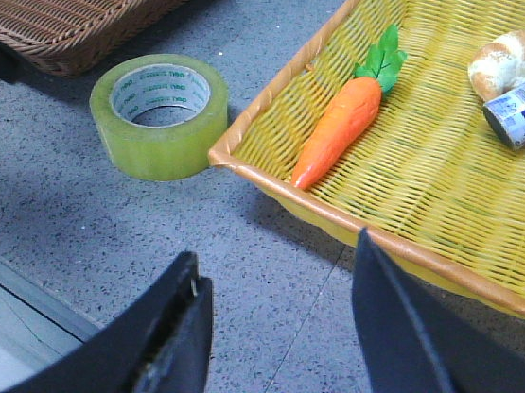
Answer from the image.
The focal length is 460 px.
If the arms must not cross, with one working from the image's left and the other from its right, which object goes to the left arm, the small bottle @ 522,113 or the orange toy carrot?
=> the orange toy carrot
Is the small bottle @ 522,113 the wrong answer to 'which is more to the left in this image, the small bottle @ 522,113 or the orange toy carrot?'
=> yes
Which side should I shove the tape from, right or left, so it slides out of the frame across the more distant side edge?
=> left
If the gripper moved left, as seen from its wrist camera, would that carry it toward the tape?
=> yes
